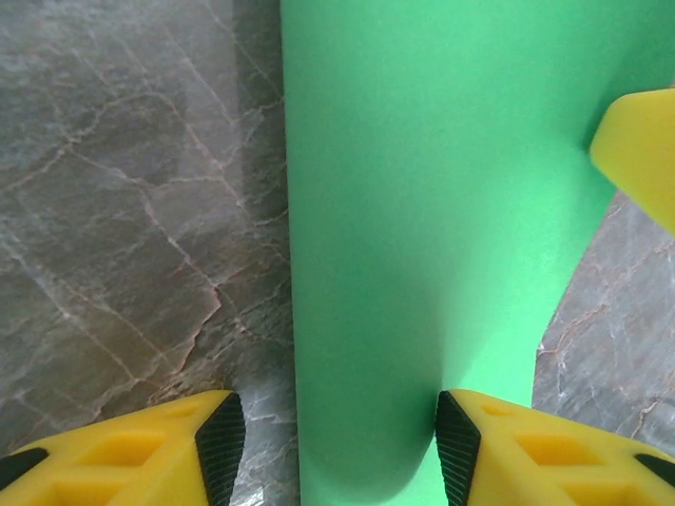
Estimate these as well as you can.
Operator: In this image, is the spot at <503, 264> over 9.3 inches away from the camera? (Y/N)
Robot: N
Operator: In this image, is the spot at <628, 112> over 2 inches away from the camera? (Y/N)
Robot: Y
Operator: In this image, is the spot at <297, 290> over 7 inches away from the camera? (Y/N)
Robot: N
